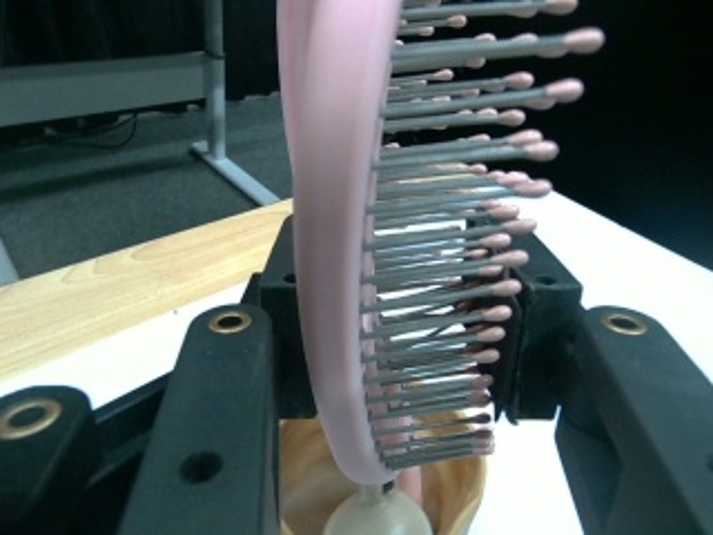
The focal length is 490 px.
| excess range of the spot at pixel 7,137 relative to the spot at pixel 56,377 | 139 centimetres |
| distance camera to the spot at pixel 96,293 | 32 centimetres |
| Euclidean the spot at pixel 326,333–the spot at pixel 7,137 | 200 centimetres |
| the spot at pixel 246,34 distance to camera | 208 centimetres |
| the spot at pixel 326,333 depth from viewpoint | 7 centimetres |
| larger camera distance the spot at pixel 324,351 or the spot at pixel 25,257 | the spot at pixel 25,257 |
